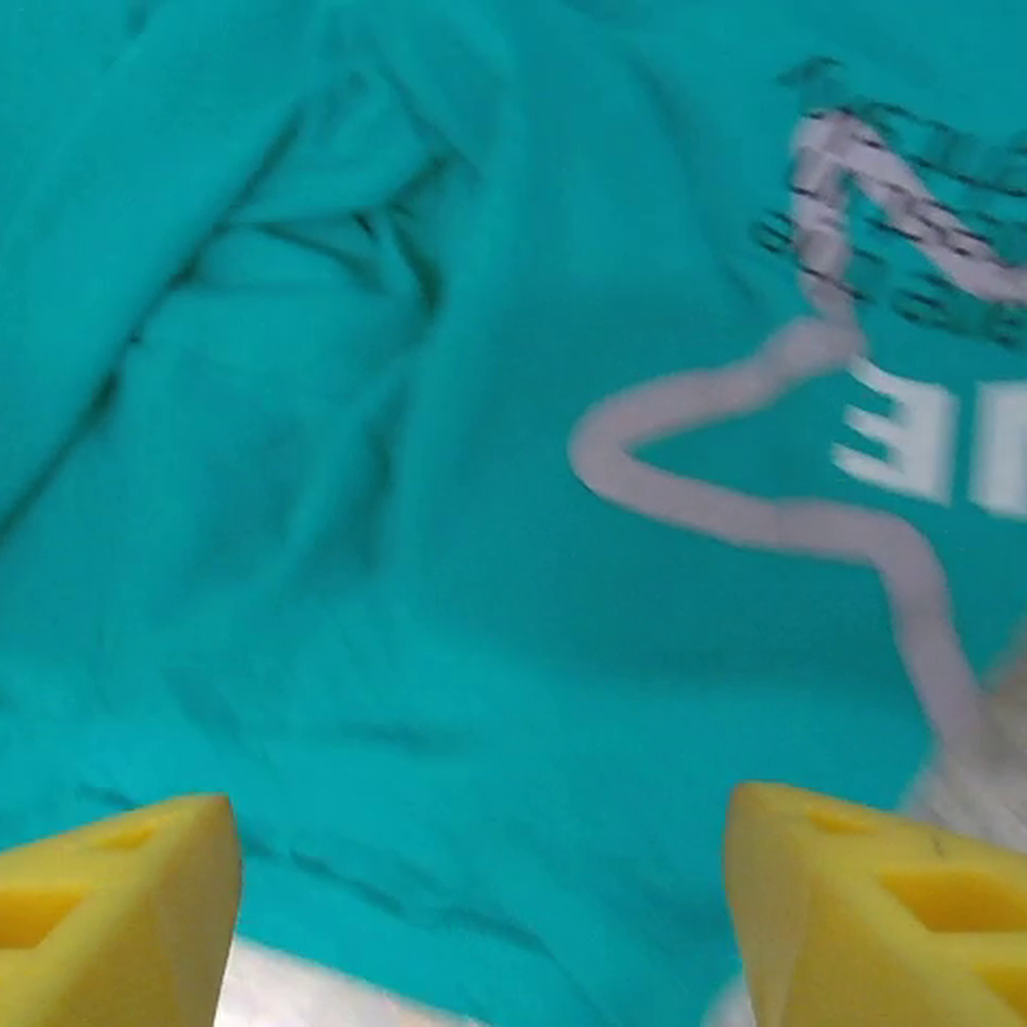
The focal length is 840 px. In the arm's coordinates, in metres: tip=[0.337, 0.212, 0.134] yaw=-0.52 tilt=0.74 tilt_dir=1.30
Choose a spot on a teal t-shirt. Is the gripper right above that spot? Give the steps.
Teal t-shirt: pixel (319, 535)
Where the gripper would land: (578, 787)
Offset right in the image ≈ -0.064 m
Offset up in the image ≈ 0.064 m
Image right, in the arm's axes = (cos(yaw), sin(yaw)) = (cos(-0.52), sin(-0.52)) = (0.868, -0.497)
Image up, in the arm's axes = (-sin(yaw), cos(yaw)) = (0.497, 0.868)
Move = offset right × image right + offset up × image up = -0.064 × (0.868, -0.497) + 0.064 × (0.497, 0.868) = (-0.024, 0.087) m
Goal = tip + move = (0.337, 0.212) + (-0.024, 0.087) = (0.313, 0.299) m
Length of the move = √((-0.024)² + 0.087²) = 0.090 m
Lined up (within 0.02 m)? 0.090 ≥ 0.02, so no
